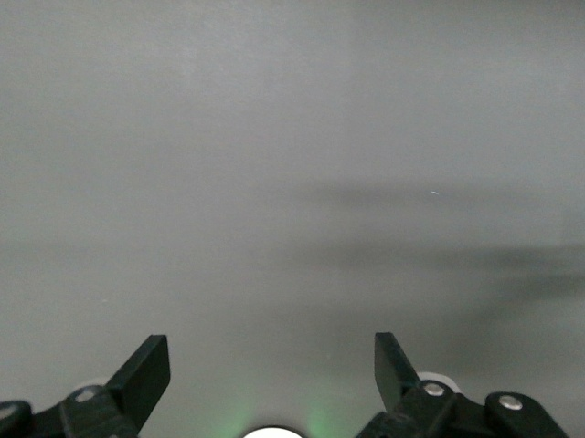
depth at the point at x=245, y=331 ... 59.7 cm
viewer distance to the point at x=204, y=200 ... 52.6 cm
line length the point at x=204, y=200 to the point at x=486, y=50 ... 43.5 cm
